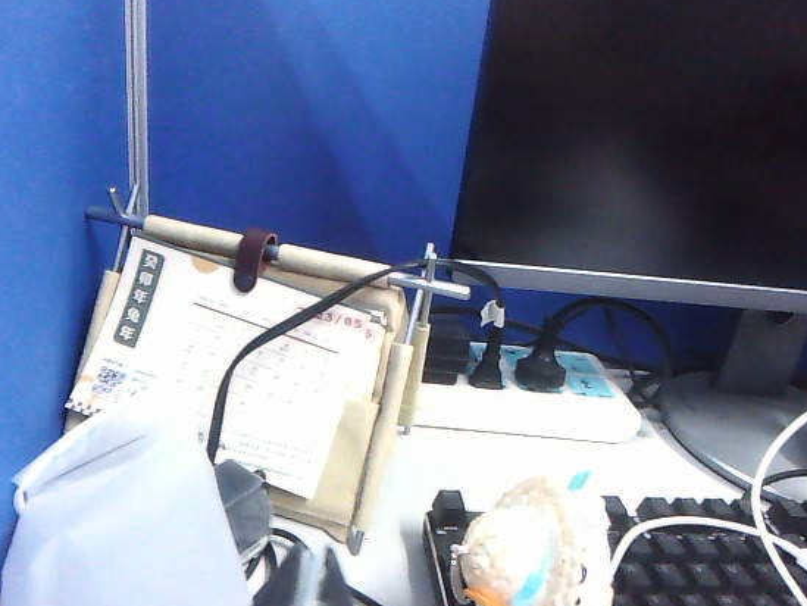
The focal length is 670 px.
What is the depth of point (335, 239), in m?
0.587
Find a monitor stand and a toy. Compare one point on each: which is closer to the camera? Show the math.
Monitor stand: at (725, 418), depth ~ 54.4 cm
Toy: at (532, 558), depth ~ 27.0 cm
Depths: 27.0 < 54.4
Closer: toy
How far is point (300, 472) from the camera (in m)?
0.384
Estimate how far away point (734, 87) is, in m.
0.400
